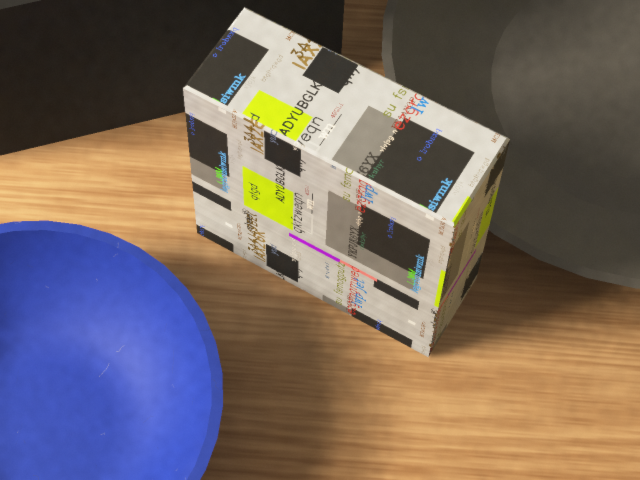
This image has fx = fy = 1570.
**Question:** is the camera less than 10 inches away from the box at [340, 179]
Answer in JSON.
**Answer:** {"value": false}

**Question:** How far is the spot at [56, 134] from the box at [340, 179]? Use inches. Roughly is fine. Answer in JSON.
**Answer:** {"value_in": 5}

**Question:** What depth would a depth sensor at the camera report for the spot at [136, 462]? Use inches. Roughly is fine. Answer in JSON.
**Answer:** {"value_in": 17}

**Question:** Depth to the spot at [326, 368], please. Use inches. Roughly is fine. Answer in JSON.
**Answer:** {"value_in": 18}

